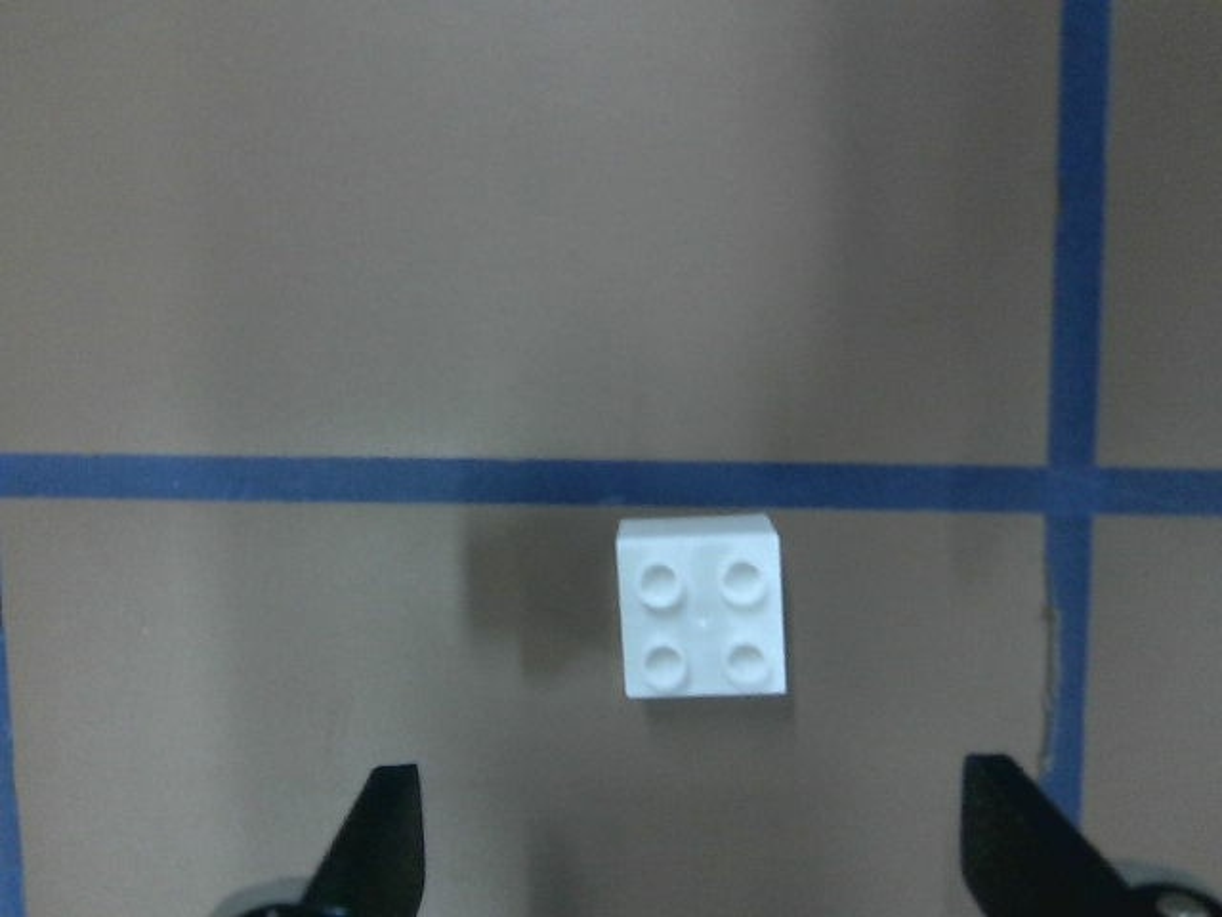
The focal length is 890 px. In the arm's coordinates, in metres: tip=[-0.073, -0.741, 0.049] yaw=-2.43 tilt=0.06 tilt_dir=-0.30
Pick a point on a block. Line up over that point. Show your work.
Block: pixel (701, 633)
Going straight down, the gripper lands at: (678, 700)
Gap right in the picture ≈ 0.004 m
Gap up in the picture ≈ 0.022 m
Picture right, in the arm's axes = (cos(yaw), sin(yaw)) = (cos(-2.43), sin(-2.43)) = (-0.757, -0.653)
Picture up, in the arm's axes = (-sin(yaw), cos(yaw)) = (0.653, -0.757)
Move = gap right × picture right + gap up × picture up = 0.004 × (-0.757, -0.653) + 0.022 × (0.653, -0.757) = (0.011, -0.019) m
Target = tip + move = (-0.073, -0.741) + (0.011, -0.019) = (-0.062, -0.760) m
Length of the move = √(0.011² + (-0.019)²) = 0.022 m
Lined up already (within 0.02 m)? 0.022 ≥ 0.02, so no
